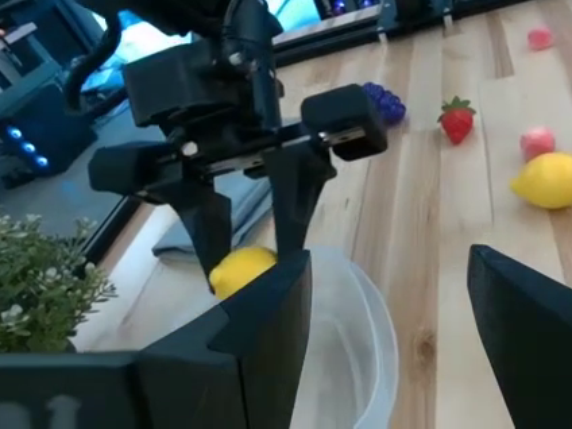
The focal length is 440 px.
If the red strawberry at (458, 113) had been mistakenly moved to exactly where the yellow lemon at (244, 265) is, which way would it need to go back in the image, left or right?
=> Right.
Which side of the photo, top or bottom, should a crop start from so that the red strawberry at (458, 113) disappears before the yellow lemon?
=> Top.
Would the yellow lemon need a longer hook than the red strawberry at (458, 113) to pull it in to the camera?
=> No.
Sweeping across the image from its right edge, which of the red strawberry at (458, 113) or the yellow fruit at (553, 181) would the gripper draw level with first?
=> The yellow fruit.
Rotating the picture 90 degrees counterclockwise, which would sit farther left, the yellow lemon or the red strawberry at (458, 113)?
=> The red strawberry.
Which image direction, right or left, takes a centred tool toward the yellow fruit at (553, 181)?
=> Right.
